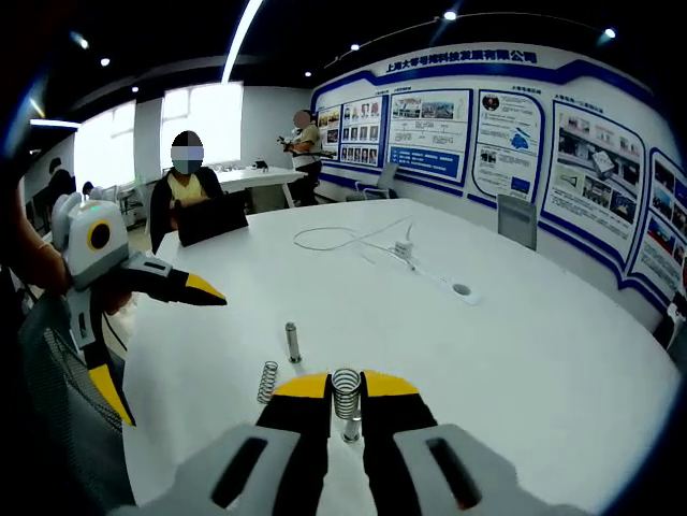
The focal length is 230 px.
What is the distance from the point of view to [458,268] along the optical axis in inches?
19.68

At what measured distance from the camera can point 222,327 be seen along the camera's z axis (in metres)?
0.288

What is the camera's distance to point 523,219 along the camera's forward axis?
111.6cm

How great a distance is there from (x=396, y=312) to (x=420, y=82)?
112.64 inches

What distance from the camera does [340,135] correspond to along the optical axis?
3.535m

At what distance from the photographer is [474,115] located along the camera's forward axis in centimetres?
158.2

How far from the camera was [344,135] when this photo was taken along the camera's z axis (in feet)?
11.336

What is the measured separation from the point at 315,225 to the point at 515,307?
0.601 metres

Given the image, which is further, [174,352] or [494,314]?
[494,314]

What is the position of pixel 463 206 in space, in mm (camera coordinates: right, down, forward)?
(1198, -613, 2072)

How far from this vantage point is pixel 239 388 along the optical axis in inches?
8.15

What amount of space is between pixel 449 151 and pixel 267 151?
149.02 inches

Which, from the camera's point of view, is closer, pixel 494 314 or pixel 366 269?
pixel 494 314

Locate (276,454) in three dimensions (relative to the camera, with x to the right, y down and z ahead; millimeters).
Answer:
(-20, 52, 44)

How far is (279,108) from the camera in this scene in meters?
3.869

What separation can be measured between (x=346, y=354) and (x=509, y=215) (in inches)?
52.74

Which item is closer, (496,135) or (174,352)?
(174,352)

